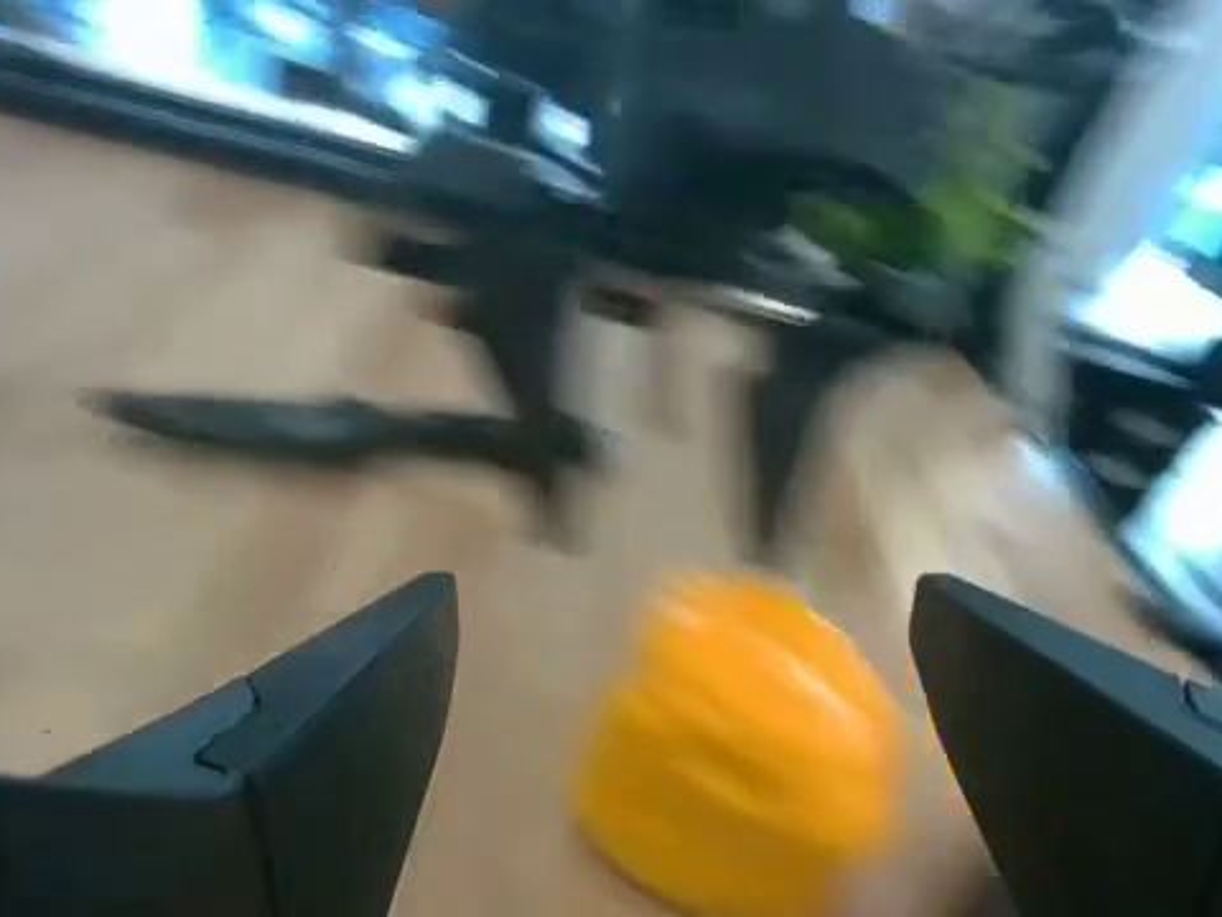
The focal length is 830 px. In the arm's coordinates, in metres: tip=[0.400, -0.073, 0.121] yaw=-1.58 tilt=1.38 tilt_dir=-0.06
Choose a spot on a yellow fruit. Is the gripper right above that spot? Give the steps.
Yellow fruit: pixel (737, 739)
Going straight down, the gripper lands: below the picture
Gap right in the picture ≈ 0.031 m
Gap up in the picture ≈ 0.038 m
Picture right, in the arm's axes = (cos(yaw), sin(yaw)) = (cos(-1.58), sin(-1.58)) = (-0.009, -1.000)
Picture up, in the arm's axes = (-sin(yaw), cos(yaw)) = (1.000, -0.009)
Move = gap right · picture right + gap up · picture up = 0.031 · (-0.009, -1.000) + 0.038 · (1.000, -0.009) = (0.038, -0.031) m
Target = tip + move = (0.400, -0.073) + (0.038, -0.031) = (0.438, -0.104) m
Distance to move = √(0.038² + (-0.031)²) = 0.049 m
Lined up (within 0.02 m)? 0.049 ≥ 0.02, so no
